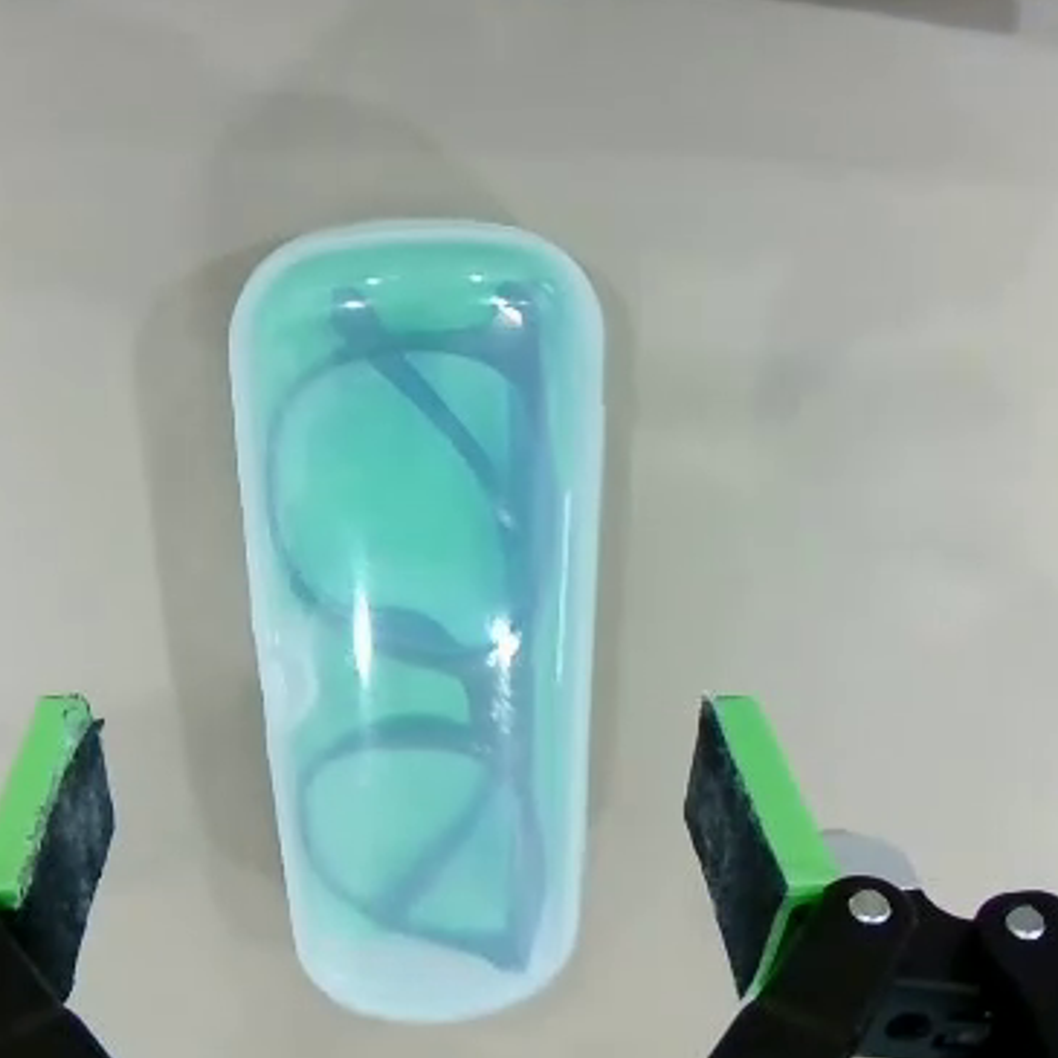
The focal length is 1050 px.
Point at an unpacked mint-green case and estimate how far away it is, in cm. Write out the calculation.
Position in the image: (404, 581)
Edge pixels: (253, 621), (592, 621)
Size in pixels = 592 - 253 = 339 px
Real size ≈ 6.7 cm
Depth = focal length × real size / size in pixels = 1050 × 6.7 / 339 = 20.8 cm
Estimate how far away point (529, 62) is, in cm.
17.4
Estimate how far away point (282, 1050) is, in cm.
24.4
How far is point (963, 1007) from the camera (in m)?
0.086
